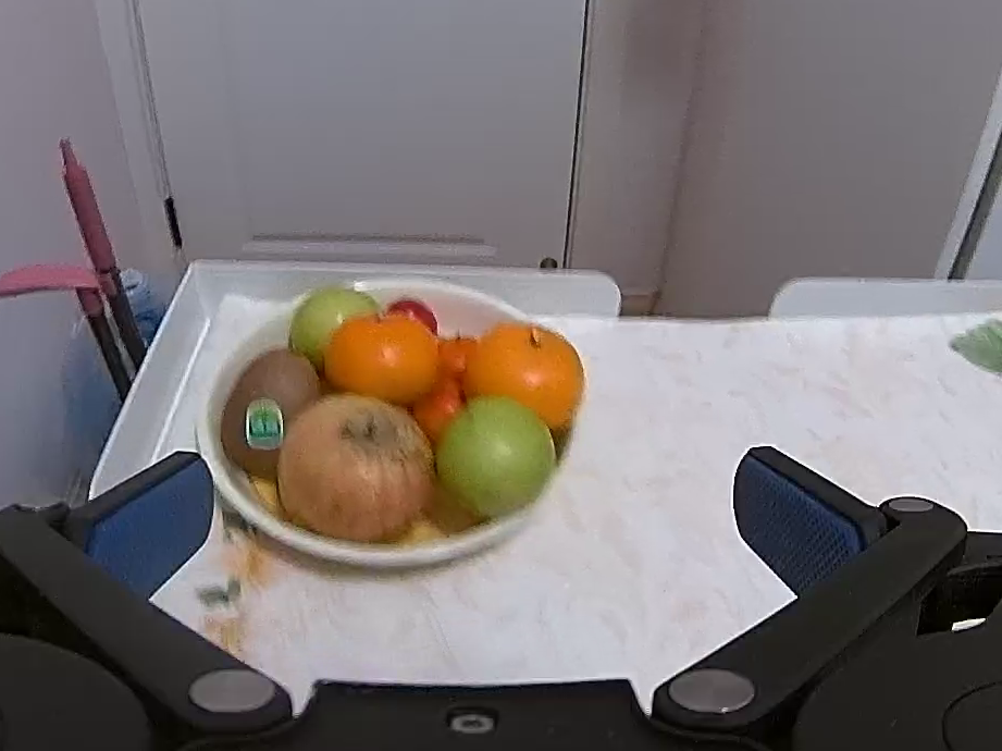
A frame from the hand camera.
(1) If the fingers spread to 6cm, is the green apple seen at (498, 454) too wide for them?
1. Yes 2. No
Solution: 2
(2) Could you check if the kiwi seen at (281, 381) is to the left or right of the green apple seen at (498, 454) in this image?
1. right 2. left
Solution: 2
